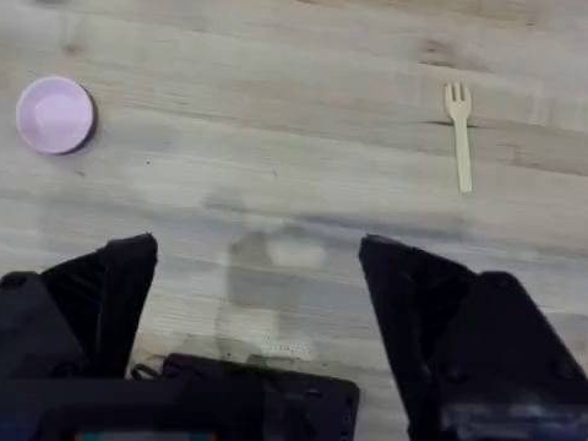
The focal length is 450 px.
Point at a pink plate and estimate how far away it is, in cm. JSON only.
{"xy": [56, 115], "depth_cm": 46.6}
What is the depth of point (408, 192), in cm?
46.3
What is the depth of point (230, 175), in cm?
46.6
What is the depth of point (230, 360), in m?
0.465
